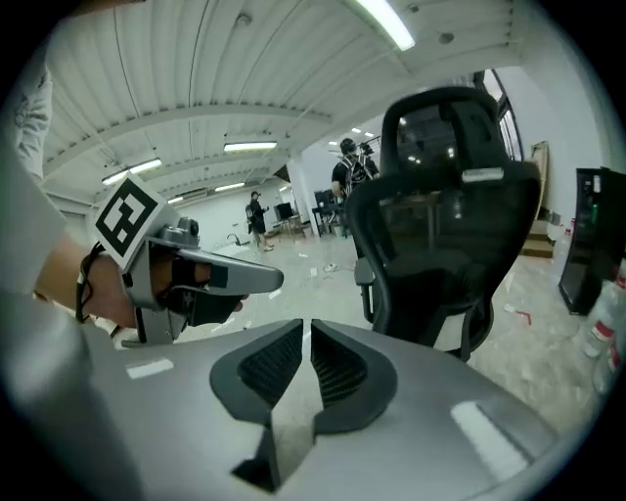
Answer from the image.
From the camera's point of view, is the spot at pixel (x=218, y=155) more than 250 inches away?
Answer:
No.
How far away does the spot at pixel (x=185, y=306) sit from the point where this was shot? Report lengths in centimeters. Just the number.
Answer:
11.3
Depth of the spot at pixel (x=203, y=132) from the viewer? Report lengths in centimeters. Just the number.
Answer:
197.3
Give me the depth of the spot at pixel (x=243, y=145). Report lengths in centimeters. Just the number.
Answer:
250.8
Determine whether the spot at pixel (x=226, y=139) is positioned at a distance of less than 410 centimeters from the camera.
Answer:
Yes.
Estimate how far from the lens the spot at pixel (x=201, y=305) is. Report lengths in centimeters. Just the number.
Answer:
12.1
